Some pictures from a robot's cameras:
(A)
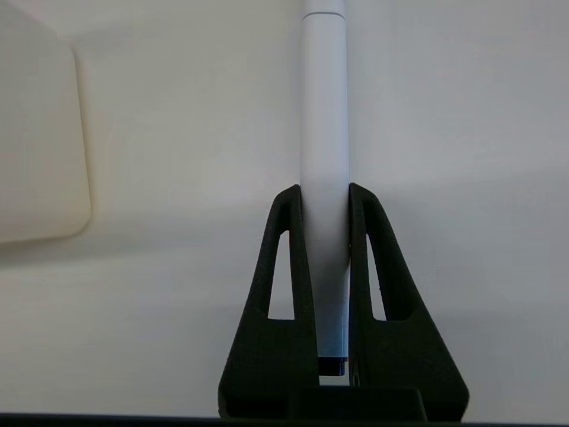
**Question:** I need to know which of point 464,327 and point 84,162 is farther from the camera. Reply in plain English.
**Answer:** Point 84,162 is further.

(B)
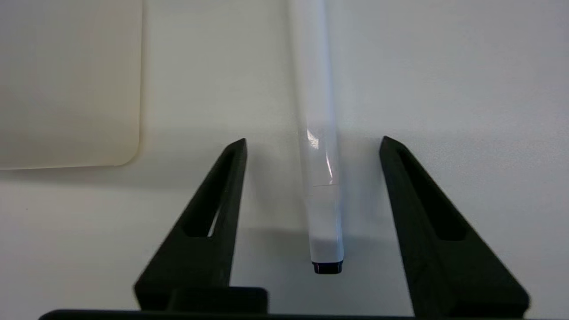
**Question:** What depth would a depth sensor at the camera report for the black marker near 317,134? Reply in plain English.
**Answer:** About 6.0 inches from the camera.

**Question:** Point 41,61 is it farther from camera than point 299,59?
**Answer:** yes

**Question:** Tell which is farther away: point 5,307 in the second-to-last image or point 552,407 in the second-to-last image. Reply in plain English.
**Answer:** Point 5,307 in the second-to-last image is further.

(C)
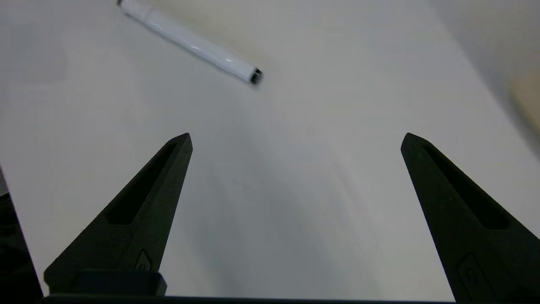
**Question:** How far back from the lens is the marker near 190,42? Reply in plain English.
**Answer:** 10.4 inches from the camera.

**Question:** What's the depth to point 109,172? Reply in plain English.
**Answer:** 9.7 inches from the camera.

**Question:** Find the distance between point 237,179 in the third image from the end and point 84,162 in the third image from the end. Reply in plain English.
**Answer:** Looks like 3.4 inches.

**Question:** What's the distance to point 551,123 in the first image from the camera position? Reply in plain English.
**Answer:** Somewhere near 6.4 inches.

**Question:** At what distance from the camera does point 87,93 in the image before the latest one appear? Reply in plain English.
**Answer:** 6.9 inches, roughly.

